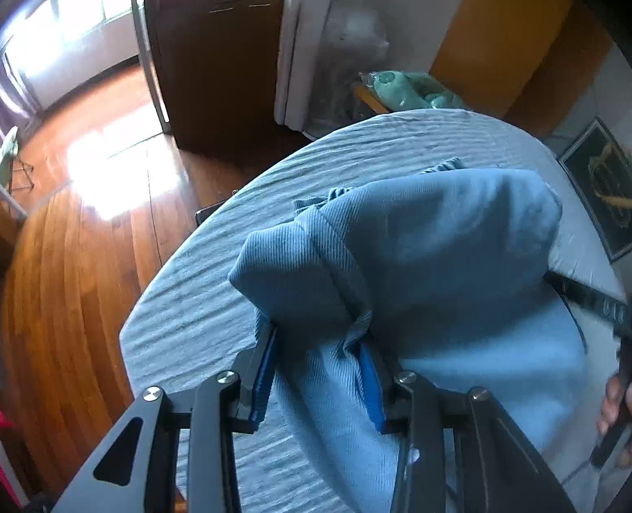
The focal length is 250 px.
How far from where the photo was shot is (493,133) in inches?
12.38

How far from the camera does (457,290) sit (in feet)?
0.436

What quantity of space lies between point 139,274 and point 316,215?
1.149 meters

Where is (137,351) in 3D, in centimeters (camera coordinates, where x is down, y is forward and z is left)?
(6.5, 13.5, 12.5)

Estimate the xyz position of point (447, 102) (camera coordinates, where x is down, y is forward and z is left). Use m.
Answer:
(-0.424, 0.530, -0.357)

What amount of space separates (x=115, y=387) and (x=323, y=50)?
171.9 cm

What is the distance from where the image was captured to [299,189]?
0.204m

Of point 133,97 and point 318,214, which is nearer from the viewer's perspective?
point 318,214

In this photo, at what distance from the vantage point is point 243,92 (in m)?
1.172

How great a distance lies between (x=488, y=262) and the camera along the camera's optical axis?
0.134m

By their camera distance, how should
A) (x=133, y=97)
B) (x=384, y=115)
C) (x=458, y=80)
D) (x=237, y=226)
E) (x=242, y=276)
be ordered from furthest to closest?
1. (x=133, y=97)
2. (x=458, y=80)
3. (x=384, y=115)
4. (x=237, y=226)
5. (x=242, y=276)

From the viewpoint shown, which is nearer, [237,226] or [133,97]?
[237,226]

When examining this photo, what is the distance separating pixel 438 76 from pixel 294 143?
94.6 centimetres

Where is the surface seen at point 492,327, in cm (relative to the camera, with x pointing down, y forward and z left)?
(4.6, 13.6, -11.9)

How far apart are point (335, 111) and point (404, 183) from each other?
50.23 inches

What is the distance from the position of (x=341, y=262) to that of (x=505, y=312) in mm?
132

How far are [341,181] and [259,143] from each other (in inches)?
53.24

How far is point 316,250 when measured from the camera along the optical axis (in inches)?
4.25

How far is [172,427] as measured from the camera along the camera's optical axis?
2.35 inches

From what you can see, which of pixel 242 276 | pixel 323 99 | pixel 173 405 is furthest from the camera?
pixel 323 99

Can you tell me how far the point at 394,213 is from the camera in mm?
123

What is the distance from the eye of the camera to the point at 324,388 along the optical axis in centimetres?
11.4

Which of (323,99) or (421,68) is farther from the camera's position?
(323,99)
